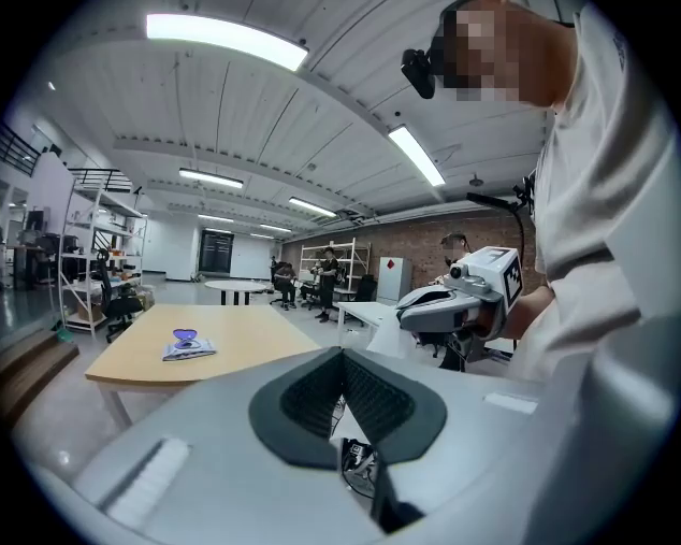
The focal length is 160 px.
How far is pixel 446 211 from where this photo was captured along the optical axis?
9.243 ft

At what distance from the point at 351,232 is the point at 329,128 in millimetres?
3680

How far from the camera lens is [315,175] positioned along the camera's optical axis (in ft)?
9.528

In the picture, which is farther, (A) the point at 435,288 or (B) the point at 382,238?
(B) the point at 382,238

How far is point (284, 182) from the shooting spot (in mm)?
2825

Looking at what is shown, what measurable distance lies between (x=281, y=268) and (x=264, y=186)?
7.154 ft

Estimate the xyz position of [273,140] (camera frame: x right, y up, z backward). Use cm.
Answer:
(-99.5, 197.1, -189.1)

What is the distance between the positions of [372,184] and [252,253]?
503.7 centimetres

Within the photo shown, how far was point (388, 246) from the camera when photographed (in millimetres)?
4173

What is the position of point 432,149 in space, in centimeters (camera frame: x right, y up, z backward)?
(129.4, 171.3, -175.8)

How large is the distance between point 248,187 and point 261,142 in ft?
6.096

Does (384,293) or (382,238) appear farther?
(382,238)

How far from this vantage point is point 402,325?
177 mm

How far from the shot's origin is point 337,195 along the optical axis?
3669 mm

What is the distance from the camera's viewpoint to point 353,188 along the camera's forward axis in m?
3.326

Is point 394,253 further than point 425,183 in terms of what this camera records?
Yes

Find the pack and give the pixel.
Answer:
(190, 343)

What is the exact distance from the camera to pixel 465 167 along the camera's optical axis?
1.897m
